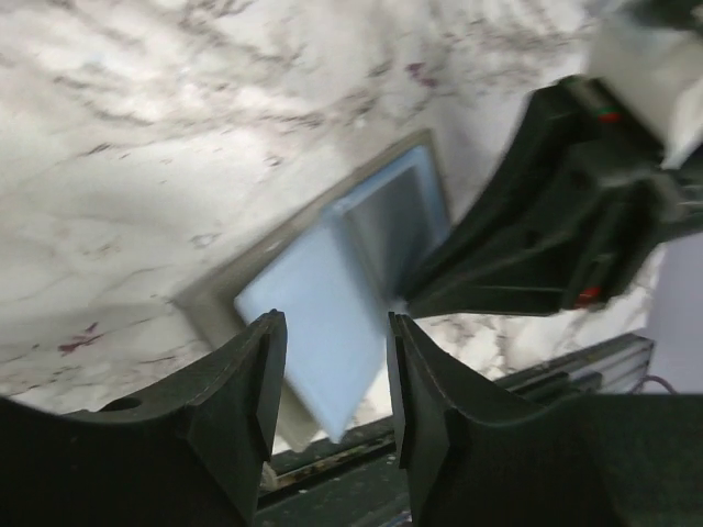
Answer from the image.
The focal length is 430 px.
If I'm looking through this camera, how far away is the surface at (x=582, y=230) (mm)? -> 178 mm
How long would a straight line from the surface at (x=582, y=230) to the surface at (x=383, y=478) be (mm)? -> 216 mm
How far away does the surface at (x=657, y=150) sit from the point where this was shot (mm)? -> 151 mm
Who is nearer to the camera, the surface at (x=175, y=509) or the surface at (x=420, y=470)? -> the surface at (x=175, y=509)
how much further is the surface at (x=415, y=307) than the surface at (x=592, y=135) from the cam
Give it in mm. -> 63 mm
